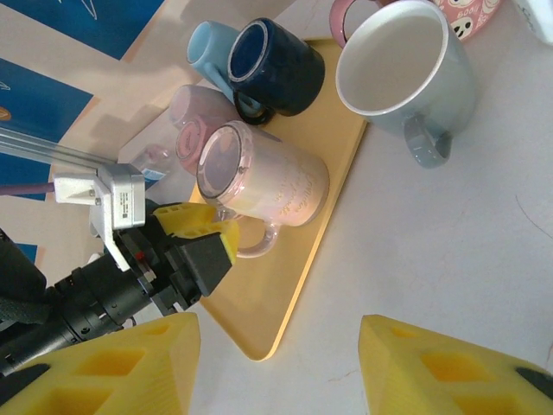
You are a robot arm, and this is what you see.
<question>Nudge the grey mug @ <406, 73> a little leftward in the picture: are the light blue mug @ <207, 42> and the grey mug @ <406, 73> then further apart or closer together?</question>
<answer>closer together</answer>
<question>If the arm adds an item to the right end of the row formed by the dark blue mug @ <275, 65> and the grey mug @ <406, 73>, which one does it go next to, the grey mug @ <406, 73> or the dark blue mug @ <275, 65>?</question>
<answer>the grey mug</answer>
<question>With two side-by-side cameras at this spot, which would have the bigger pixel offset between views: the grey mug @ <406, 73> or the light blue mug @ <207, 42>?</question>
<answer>the grey mug</answer>
